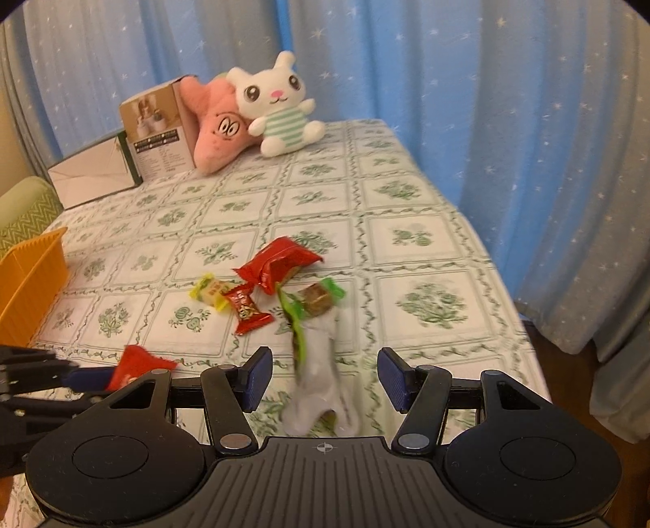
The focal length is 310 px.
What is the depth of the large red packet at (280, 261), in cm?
26.2
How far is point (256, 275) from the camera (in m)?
0.246
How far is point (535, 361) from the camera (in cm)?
17.1
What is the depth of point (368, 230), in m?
0.301
